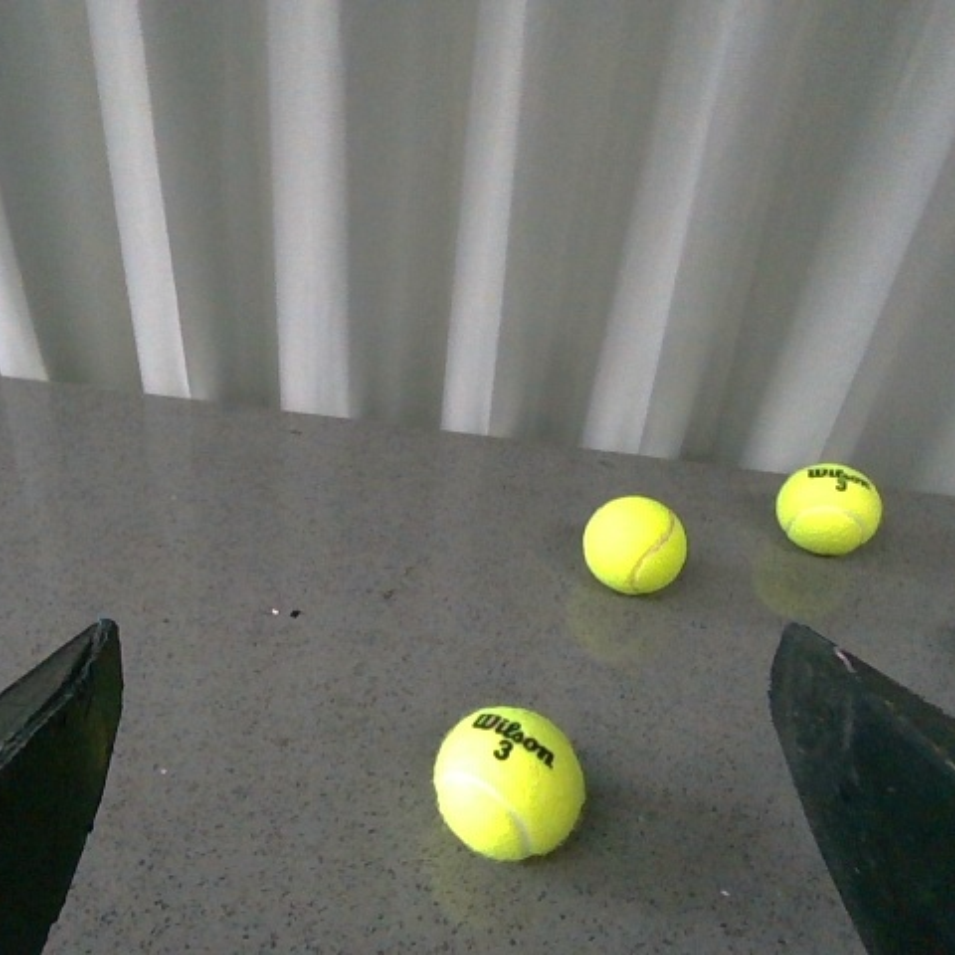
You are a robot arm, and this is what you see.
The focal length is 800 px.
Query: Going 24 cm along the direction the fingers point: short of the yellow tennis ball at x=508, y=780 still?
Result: no
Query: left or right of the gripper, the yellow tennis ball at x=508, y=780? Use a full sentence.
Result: To line up with the yellow tennis ball at x=508, y=780, the gripper must shift right.
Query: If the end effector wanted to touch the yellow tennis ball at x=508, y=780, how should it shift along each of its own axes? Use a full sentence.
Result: The fingertips will meet the yellow tennis ball at x=508, y=780 after a gripper-frame move of 5.2 cm right, 21.1 cm down and 15.6 cm forward.
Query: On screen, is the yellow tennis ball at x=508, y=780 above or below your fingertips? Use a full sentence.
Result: In the picture, the yellow tennis ball at x=508, y=780 is below the fingertips.
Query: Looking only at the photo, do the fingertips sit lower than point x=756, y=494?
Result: Yes.
